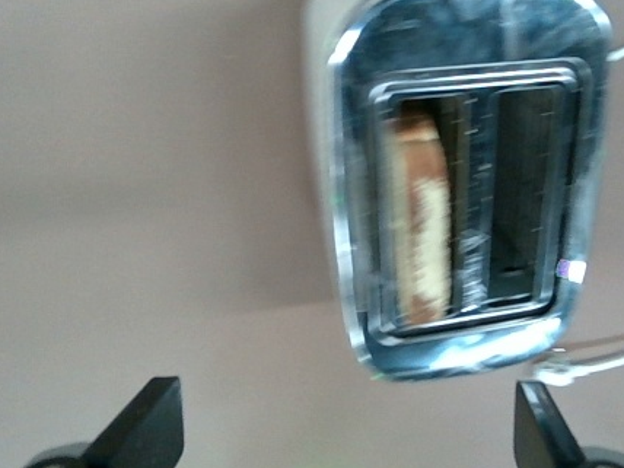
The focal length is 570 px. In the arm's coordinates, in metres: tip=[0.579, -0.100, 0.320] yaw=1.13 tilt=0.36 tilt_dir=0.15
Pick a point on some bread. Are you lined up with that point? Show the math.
Bread: pixel (420, 217)
Where the gripper would land: (291, 107)
Error right in the image ≈ 0.047 m
Error up in the image ≈ 0.002 m
Image right, in the arm's axes = (cos(yaw), sin(yaw)) = (cos(1.13), sin(1.13)) = (0.427, 0.904)
Image up, in the arm's axes = (-sin(yaw), cos(yaw)) = (-0.904, 0.427)
Move = error right × image right + error up × image up = 0.047 × (0.427, 0.904) + 0.002 × (-0.904, 0.427) = (0.018, 0.043) m
Goal = tip + move = (0.579, -0.100) + (0.018, 0.043) = (0.597, -0.057) m
Length of the move = √(0.018² + 0.043²) = 0.047 m
Lined up (within 0.02 m)? 0.047 ≥ 0.02, so no
